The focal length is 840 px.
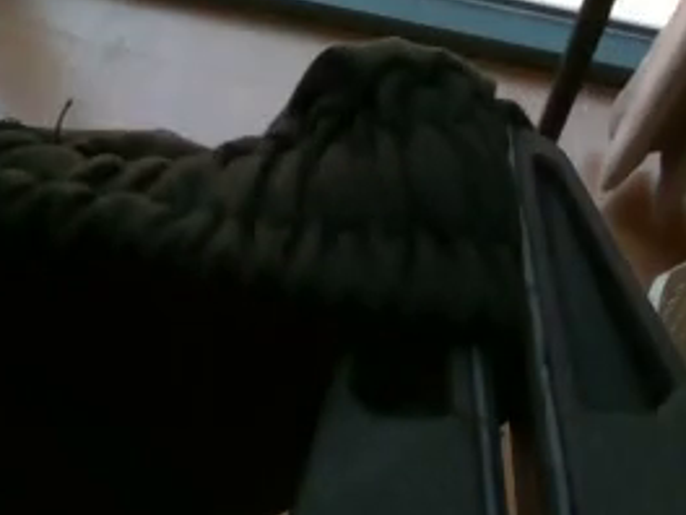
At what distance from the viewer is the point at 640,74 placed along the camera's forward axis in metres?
1.160

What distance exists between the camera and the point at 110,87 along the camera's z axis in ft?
4.631

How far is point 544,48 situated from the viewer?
4.643ft

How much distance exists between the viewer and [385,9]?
1437mm

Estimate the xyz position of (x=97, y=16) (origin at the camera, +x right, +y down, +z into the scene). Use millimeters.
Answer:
(-423, -419, 1472)

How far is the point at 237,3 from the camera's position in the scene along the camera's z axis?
1.477 metres

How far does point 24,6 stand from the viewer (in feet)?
4.852

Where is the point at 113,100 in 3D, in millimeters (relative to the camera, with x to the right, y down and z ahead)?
(-374, -260, 1402)

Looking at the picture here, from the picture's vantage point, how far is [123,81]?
4.648 feet

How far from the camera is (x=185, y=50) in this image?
144.3 centimetres

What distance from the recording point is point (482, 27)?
1436 millimetres

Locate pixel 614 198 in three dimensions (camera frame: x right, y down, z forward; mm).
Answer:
(444, -95, 1336)
